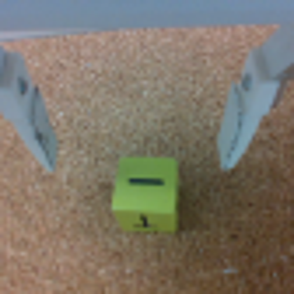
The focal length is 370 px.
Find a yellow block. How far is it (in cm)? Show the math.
Pixel: (145, 197)
Opposite edges: (113, 194), (176, 194)
Size in the image = 176 − 113 = 63 px
Actual size ≈ 3.5 cm
Distance from the camera = focal length × actual size ÷ size in the image = 370 × 3.5 ÷ 63 = 20.6 cm
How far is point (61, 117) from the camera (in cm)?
27.7
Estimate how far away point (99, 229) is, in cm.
22.9
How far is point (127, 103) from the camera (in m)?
0.28
